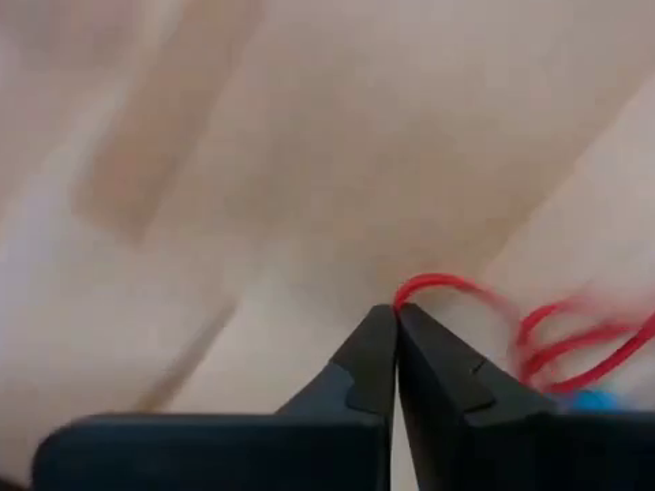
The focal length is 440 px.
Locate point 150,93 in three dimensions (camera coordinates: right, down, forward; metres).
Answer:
(-0.036, -0.031, 0.092)

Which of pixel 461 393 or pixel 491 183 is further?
pixel 491 183

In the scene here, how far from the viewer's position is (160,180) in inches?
3.89

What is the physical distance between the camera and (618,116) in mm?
95

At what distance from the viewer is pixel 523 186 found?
101mm

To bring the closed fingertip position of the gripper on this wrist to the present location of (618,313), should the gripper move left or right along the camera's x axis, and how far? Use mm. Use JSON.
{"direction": "right", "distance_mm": 61}

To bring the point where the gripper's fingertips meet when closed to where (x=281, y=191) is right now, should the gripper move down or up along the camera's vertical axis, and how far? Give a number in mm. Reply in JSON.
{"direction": "up", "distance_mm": 32}

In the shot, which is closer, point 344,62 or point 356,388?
point 356,388

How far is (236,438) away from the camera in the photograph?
0.035 m

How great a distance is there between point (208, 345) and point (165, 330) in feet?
0.036

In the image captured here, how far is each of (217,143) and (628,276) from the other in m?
0.107

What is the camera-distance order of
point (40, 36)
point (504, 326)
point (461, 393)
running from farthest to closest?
point (504, 326) > point (40, 36) > point (461, 393)

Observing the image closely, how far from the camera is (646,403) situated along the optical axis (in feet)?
0.411

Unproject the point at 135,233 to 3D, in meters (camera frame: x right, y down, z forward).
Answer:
(-0.043, -0.003, 0.103)

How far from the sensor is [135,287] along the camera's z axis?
0.354 ft

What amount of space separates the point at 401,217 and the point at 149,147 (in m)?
0.057

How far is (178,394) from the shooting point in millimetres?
120

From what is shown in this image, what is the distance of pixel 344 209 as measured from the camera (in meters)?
0.102

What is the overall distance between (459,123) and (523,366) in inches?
2.75

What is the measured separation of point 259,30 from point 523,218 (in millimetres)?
72

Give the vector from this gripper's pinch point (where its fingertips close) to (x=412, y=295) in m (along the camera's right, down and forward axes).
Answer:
(0.004, -0.007, 0.002)

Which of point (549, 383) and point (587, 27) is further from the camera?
point (549, 383)

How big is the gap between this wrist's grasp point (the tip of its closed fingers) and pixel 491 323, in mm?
27

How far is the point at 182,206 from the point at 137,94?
0.080 ft

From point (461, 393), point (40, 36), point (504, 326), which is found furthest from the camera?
point (504, 326)

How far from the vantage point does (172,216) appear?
0.334 ft

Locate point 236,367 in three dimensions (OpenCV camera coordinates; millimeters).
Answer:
(-23, 32, 117)
